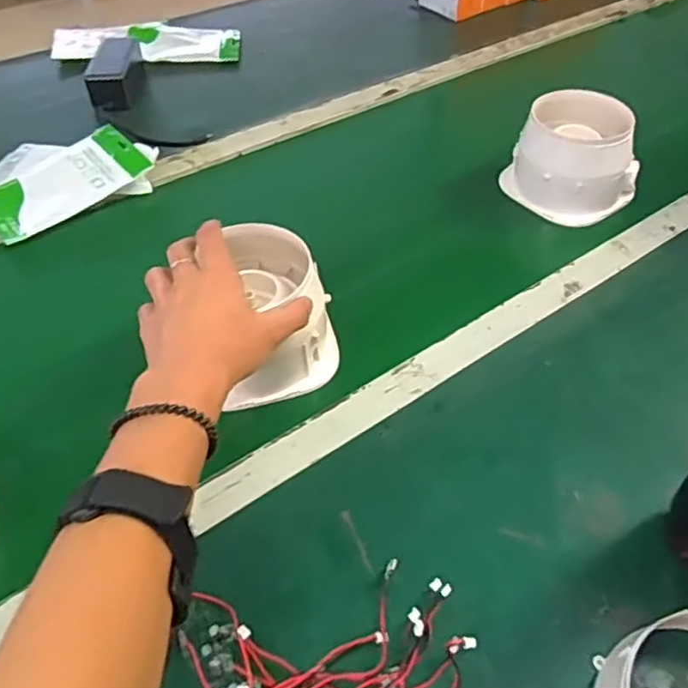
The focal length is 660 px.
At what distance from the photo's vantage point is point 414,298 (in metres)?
0.89

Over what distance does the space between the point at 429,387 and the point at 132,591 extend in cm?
32.1

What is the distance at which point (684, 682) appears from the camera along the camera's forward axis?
411mm

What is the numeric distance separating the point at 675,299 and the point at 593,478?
229mm

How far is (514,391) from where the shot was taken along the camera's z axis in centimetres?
56.0

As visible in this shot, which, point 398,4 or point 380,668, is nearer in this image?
point 380,668

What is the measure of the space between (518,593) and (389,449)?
0.14m

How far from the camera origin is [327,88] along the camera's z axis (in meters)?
1.10

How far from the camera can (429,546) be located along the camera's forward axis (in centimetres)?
46.7

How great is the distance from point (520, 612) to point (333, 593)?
12.3 centimetres

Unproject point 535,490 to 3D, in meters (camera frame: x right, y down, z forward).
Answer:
(0.145, 0.108, 0.503)

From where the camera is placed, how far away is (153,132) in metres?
1.01

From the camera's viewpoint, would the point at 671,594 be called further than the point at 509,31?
No

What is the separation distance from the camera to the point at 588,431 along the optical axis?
0.53 meters

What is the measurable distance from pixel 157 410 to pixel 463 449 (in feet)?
0.82

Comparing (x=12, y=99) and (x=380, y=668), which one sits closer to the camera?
(x=380, y=668)

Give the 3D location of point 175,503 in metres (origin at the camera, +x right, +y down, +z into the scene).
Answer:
(-0.080, 0.075, 0.330)

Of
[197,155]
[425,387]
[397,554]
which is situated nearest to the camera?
[397,554]

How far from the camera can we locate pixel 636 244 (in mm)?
707

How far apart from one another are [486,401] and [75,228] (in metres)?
0.51

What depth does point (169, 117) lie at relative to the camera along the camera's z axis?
1012mm

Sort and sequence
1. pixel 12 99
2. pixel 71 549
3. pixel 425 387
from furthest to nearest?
pixel 12 99
pixel 425 387
pixel 71 549

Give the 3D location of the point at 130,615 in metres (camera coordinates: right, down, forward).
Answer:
(-0.090, 0.114, 0.299)
